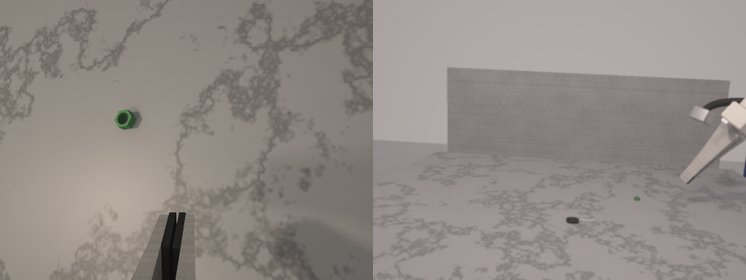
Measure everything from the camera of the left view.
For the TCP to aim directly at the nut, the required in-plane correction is 4.0 centimetres left and 2.2 centimetres up.
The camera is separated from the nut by 17.1 centimetres.
